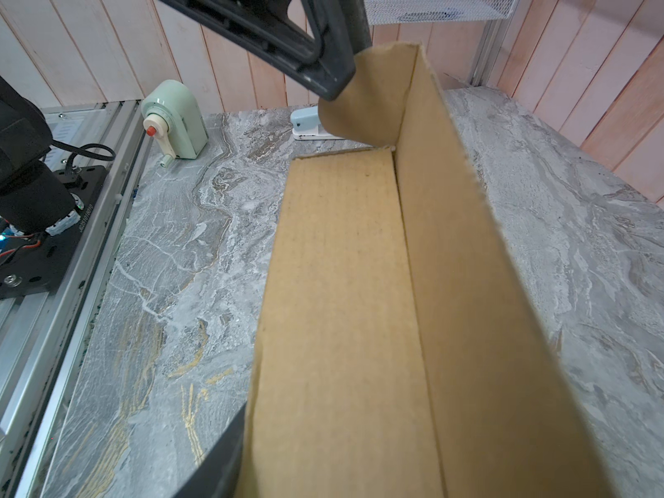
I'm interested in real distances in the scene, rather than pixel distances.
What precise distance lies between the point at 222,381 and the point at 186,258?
0.478ft

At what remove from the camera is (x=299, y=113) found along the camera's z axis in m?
0.456

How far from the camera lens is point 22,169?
277mm

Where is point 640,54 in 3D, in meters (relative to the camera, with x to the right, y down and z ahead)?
(0.458, -0.268, 0.394)

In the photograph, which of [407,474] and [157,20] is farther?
[157,20]

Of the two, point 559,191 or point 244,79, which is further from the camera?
point 244,79

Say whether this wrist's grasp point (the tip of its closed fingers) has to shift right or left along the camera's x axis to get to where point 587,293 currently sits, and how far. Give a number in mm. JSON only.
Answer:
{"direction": "right", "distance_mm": 272}

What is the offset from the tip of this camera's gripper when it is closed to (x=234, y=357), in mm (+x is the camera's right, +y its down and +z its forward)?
(-92, 43, 162)

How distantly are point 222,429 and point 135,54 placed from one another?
0.615 metres

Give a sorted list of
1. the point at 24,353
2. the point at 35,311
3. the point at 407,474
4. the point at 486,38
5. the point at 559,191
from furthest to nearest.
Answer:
1. the point at 486,38
2. the point at 559,191
3. the point at 35,311
4. the point at 24,353
5. the point at 407,474

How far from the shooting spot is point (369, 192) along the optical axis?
0.374 feet

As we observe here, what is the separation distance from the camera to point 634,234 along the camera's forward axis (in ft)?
1.119

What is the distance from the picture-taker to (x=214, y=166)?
43.4 cm

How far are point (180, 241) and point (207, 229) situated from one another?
0.033 meters

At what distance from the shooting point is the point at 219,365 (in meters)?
0.254

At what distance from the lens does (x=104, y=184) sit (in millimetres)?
399

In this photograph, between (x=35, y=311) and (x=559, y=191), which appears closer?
(x=35, y=311)

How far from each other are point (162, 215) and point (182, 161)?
4.37 inches

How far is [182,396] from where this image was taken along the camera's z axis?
0.786ft

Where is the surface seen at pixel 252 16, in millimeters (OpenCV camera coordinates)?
(-29, -80, 103)

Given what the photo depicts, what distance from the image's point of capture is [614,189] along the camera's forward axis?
15.56 inches

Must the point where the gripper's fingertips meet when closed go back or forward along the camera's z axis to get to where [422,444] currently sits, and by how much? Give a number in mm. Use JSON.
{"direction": "back", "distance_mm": 36}

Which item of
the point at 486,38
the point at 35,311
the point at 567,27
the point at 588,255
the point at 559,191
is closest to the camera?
the point at 35,311

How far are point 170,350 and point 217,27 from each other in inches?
9.90

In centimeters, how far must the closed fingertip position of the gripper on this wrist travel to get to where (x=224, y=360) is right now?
19.4

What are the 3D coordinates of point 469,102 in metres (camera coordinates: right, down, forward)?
(0.288, -0.285, 0.568)

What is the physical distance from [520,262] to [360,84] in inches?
11.86
